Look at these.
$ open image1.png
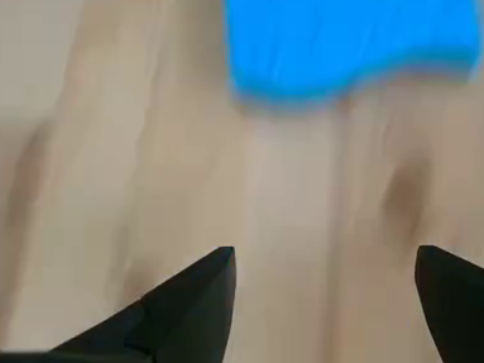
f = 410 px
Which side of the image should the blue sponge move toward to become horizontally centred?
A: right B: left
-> B
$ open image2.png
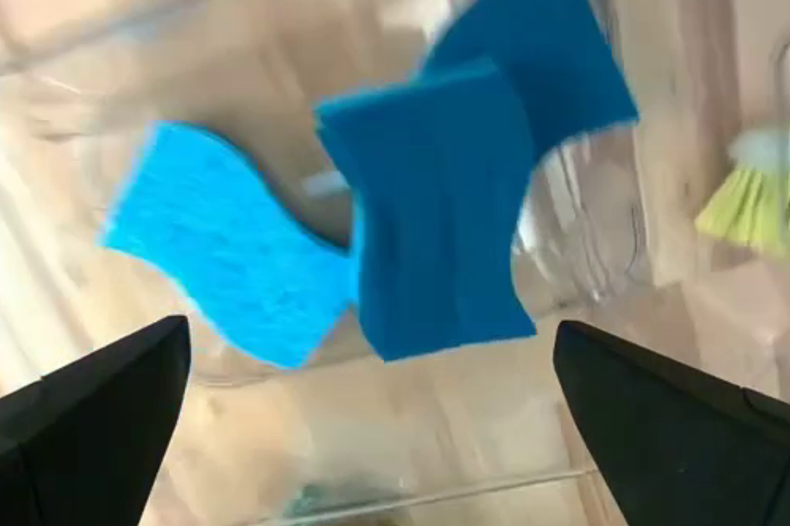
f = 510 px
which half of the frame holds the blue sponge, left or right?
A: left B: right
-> A
